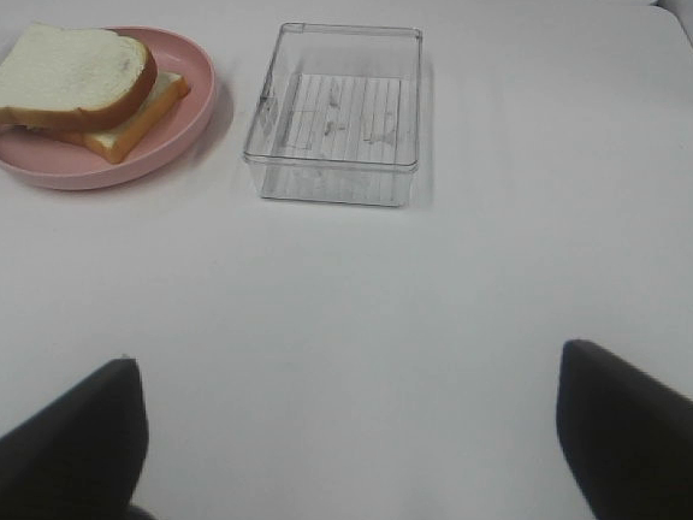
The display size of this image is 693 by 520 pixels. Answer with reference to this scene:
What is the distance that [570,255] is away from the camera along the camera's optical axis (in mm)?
439

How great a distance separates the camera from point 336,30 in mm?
545

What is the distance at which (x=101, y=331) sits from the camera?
403 mm

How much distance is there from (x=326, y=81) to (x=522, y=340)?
0.313 meters

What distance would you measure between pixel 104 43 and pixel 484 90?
338 millimetres

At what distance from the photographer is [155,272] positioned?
17.04 inches

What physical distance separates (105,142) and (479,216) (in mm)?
304

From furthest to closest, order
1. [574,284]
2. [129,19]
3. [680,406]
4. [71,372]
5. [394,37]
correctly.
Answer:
[129,19] > [394,37] > [574,284] > [71,372] > [680,406]

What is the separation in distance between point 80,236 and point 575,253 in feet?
1.204

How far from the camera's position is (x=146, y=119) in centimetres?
51.4

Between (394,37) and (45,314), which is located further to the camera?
(394,37)

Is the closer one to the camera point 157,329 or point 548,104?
point 157,329

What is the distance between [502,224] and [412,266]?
0.081 m

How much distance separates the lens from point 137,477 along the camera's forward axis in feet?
0.382

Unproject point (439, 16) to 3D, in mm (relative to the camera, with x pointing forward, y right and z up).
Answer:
(637, 100, 261)

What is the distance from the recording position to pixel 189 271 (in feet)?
1.422

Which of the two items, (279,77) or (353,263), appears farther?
(279,77)

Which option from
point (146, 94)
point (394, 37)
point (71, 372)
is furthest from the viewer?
point (394, 37)

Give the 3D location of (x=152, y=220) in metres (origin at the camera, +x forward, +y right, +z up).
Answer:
(0.463, -0.150, 0.030)

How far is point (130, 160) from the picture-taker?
18.30 inches

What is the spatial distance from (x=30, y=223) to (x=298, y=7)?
36.3 centimetres

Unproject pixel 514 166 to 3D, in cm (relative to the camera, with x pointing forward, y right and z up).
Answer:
(49.7, 13.9, 7.7)

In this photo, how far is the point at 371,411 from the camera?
368 millimetres
